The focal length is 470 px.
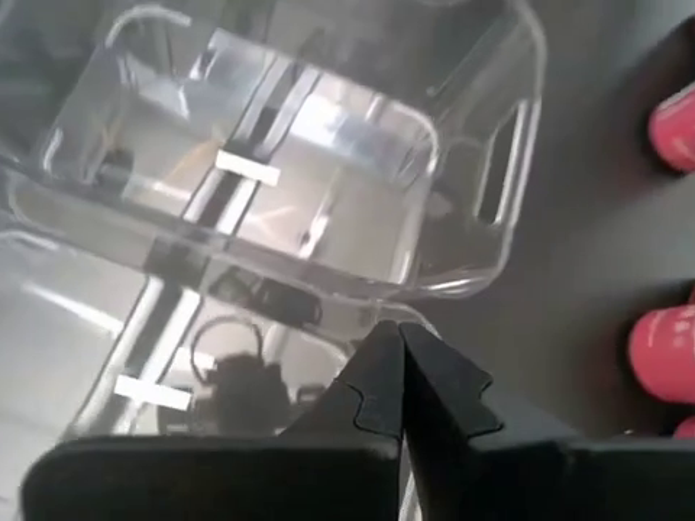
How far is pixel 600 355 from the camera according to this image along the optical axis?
12.67 inches

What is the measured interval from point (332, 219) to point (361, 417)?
242 mm

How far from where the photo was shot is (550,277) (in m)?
0.33

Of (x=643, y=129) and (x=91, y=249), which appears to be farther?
(x=643, y=129)

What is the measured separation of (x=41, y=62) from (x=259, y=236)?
15.9cm

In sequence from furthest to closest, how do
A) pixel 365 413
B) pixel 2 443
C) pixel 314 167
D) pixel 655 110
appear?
pixel 655 110, pixel 314 167, pixel 2 443, pixel 365 413

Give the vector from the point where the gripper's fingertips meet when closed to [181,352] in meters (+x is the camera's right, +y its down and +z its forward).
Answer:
(-0.105, 0.031, 0.153)

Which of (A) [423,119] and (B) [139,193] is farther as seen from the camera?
(A) [423,119]

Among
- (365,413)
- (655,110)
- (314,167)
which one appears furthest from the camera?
(655,110)

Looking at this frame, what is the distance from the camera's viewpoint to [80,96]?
280 mm

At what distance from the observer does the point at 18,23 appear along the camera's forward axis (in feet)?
0.90

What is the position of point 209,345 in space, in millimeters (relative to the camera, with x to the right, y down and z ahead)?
(-78, 48, 266)

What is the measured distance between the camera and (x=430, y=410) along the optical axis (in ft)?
0.25

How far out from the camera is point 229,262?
0.917 feet

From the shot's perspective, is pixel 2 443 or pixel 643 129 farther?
pixel 643 129

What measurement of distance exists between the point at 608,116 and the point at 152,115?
343 mm

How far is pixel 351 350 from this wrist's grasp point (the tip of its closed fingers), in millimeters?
179

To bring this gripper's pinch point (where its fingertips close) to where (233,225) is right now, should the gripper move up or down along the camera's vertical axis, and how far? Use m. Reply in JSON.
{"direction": "up", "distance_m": 0.042}

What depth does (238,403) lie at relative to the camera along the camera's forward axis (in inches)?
10.37

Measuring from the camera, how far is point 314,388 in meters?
0.28

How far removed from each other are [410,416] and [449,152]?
264mm

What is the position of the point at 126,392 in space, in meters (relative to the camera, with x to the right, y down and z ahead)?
(-0.118, 0.071, 0.252)

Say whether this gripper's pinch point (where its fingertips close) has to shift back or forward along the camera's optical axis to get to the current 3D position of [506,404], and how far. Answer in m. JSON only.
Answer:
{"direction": "back", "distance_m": 0.043}

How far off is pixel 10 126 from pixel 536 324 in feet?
1.12

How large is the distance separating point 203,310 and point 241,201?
0.07 m

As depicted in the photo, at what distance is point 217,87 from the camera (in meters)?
0.30

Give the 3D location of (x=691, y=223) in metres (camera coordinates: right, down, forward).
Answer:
(0.279, -0.030, 0.369)
